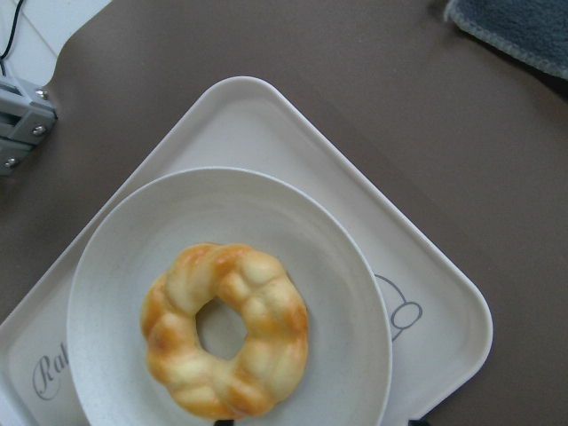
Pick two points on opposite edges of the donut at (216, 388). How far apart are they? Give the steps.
Real size ≈ 10.1 cm
Edges: (142, 331), (307, 331)
Size in the image = 307 - 142 = 165 px
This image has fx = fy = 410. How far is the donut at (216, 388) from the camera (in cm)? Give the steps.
Distance from the camera = focal length × real size / size in the image = 410 × 10.1 / 165 = 25.1 cm
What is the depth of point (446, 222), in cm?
22.6
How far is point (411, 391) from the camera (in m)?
0.225
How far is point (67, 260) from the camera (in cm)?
28.9
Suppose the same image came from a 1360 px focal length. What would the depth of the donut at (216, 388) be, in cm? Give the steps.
Distance from the camera = focal length × real size / size in the image = 1360 × 10.1 / 165 = 83.2 cm
